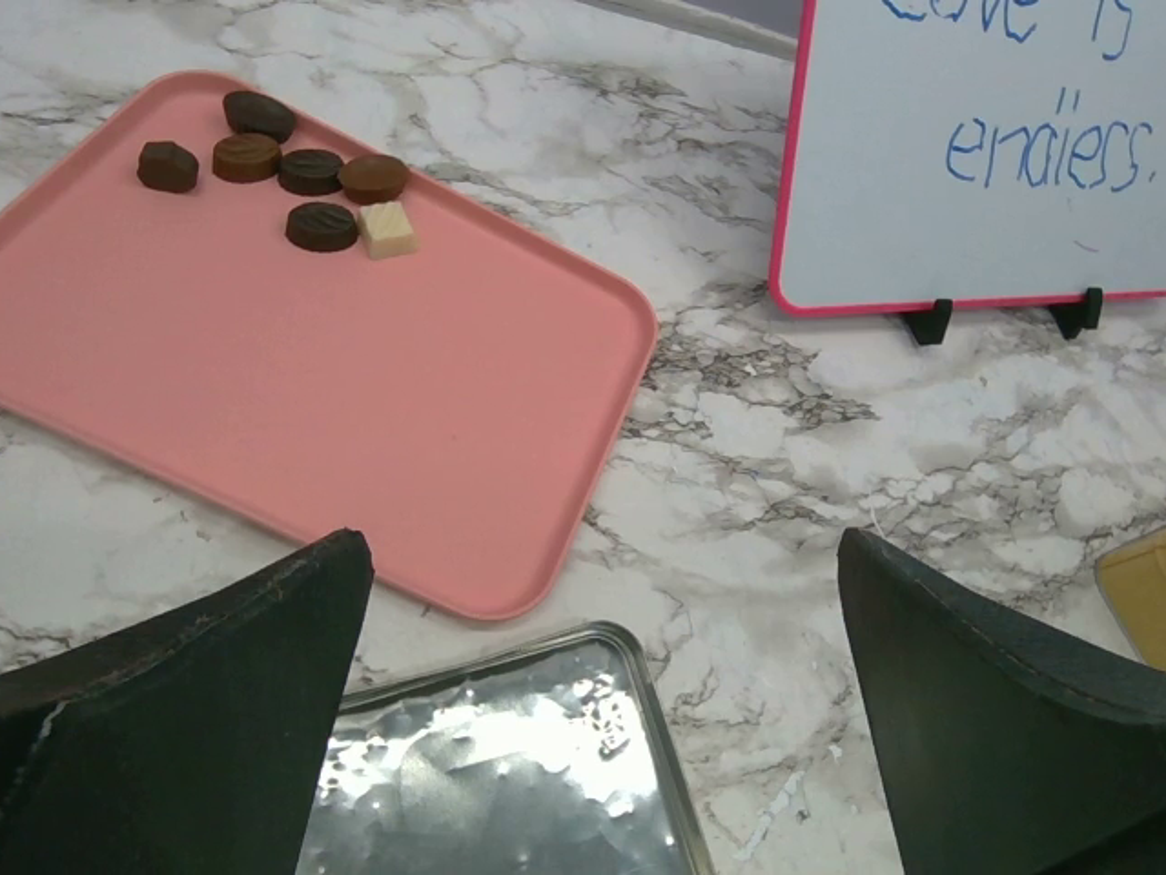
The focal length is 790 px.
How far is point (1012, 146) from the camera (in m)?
0.503
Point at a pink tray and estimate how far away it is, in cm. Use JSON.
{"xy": [388, 400], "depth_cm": 39.9}
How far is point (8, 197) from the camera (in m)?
0.382
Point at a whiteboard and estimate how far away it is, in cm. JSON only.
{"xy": [1026, 132], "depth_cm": 50.3}
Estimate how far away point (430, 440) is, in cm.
39.8
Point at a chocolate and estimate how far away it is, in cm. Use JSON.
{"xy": [168, 164], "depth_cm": 39.5}
